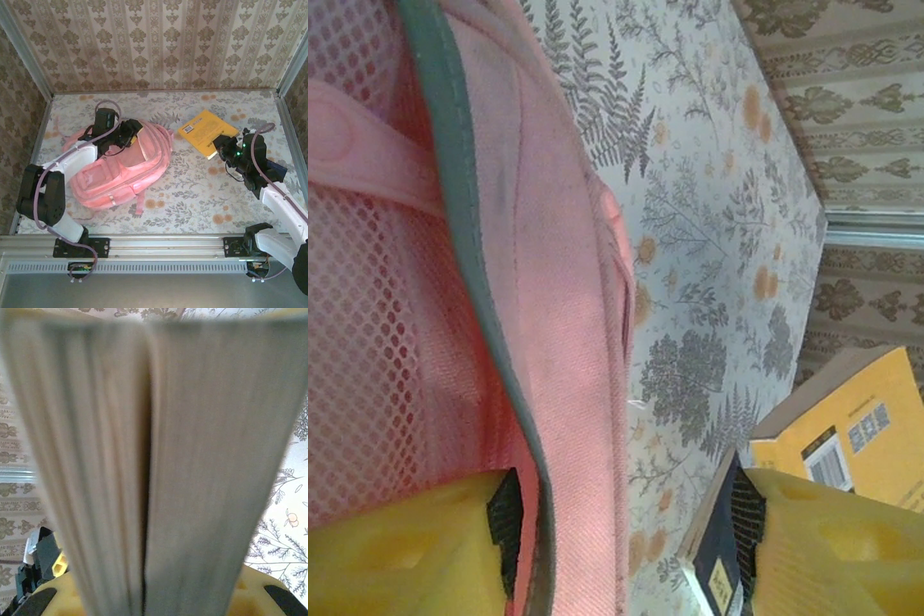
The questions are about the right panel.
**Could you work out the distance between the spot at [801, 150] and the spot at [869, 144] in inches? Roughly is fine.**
3

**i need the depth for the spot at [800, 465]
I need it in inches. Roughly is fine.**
9

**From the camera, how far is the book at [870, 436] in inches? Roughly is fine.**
11

